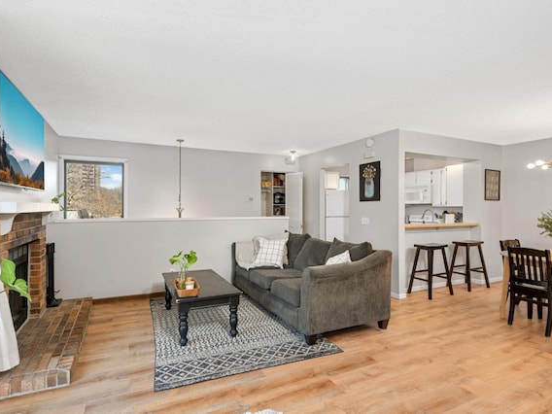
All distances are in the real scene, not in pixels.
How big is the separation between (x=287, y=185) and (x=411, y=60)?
185 inches

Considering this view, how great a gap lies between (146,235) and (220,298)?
1974 millimetres

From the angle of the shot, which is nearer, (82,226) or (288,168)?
(82,226)

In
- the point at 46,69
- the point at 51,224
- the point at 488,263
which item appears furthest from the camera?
the point at 488,263

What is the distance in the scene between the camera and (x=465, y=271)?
546 centimetres

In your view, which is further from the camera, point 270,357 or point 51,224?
point 51,224

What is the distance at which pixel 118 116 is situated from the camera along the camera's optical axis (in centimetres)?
396

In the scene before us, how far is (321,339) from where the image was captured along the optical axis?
3.10m

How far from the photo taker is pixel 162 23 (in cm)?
195

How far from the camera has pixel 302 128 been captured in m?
4.58

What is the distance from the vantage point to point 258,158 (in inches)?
268

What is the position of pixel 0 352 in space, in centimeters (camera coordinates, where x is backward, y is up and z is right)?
(-207, -94, -178)

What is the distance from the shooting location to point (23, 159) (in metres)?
2.86

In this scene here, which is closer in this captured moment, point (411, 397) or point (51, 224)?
point (411, 397)

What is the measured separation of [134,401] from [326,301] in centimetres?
171

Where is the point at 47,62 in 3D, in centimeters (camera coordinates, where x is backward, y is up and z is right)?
(-250, 113, -179)

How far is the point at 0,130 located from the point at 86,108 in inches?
54.9

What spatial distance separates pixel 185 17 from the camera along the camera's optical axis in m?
1.88

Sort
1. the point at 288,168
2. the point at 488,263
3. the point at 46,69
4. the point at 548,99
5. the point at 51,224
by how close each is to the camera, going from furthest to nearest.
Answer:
the point at 288,168, the point at 488,263, the point at 51,224, the point at 548,99, the point at 46,69

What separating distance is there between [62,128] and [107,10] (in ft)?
11.7

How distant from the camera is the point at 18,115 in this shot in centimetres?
284

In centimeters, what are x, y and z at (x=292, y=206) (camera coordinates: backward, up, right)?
(-686, 1, 34)

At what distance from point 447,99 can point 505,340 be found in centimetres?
245
